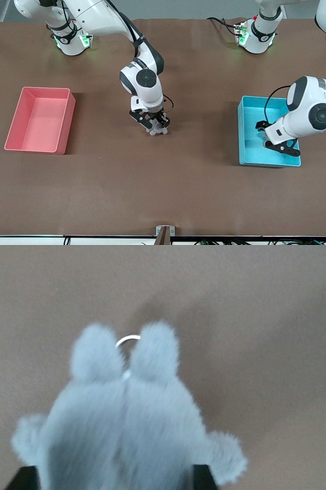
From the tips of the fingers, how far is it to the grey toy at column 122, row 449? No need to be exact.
about 3 centimeters

